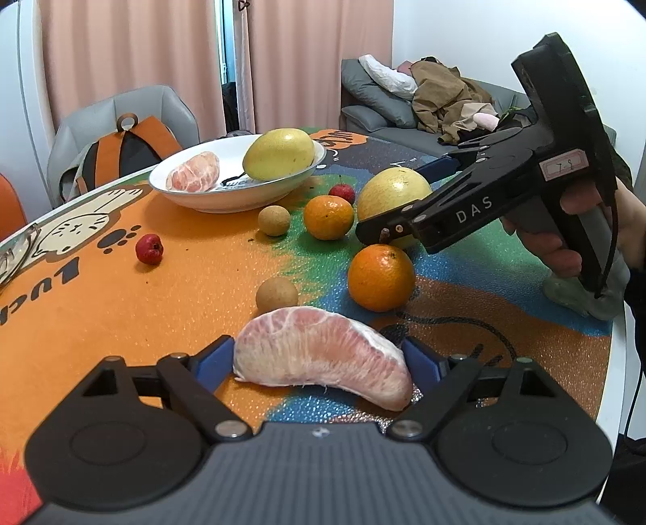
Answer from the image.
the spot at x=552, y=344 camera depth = 15.2cm
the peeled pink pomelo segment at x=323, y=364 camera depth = 13.0cm
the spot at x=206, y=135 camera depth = 143.1cm
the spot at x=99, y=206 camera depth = 33.0cm
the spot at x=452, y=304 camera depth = 18.6cm
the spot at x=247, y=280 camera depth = 20.8cm
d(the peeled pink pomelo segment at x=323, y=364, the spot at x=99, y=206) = 39.0cm
